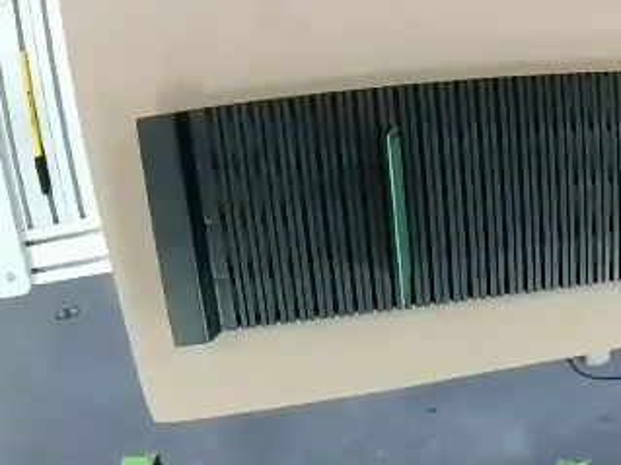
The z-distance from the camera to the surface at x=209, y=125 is 0.52 m.
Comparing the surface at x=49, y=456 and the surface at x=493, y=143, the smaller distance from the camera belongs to the surface at x=493, y=143.
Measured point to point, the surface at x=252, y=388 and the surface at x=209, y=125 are 0.23 m apart.
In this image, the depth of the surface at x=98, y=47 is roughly 0.53 m.
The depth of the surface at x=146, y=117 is 0.54 m.
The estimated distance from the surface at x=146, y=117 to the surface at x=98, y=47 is 0.07 m.
